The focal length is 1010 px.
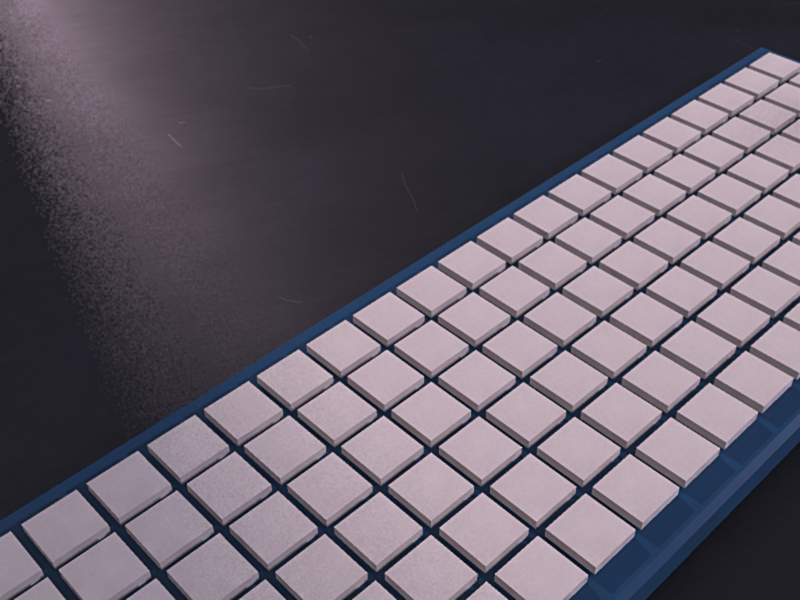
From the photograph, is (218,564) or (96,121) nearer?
(218,564)

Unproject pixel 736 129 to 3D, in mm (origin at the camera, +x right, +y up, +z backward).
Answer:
(132, 67, -396)

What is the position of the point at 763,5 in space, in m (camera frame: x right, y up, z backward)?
(0.186, 0.150, -0.516)

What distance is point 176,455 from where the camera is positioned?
0.907ft

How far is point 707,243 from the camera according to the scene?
34.2 centimetres

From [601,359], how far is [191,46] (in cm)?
28.9

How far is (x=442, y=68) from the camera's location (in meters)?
0.472

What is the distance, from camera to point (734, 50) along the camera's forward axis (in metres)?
0.480

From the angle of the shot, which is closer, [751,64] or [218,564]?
[218,564]

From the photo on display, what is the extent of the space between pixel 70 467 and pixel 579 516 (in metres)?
0.147

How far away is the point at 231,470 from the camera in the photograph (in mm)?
272

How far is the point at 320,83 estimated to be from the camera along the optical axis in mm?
464

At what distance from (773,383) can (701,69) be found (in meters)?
0.220

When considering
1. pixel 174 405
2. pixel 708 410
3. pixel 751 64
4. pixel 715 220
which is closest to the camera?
pixel 708 410

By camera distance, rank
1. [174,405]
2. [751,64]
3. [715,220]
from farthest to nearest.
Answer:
[751,64]
[715,220]
[174,405]

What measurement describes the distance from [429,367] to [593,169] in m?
0.121

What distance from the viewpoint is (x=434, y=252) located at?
0.346 metres

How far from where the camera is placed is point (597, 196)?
364 mm

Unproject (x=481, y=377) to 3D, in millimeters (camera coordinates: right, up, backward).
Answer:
(24, -23, -296)

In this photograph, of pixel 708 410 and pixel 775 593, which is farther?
pixel 708 410

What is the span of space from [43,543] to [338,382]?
0.091 metres

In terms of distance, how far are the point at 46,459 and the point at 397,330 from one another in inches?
4.37

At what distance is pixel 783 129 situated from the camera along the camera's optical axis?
0.401m
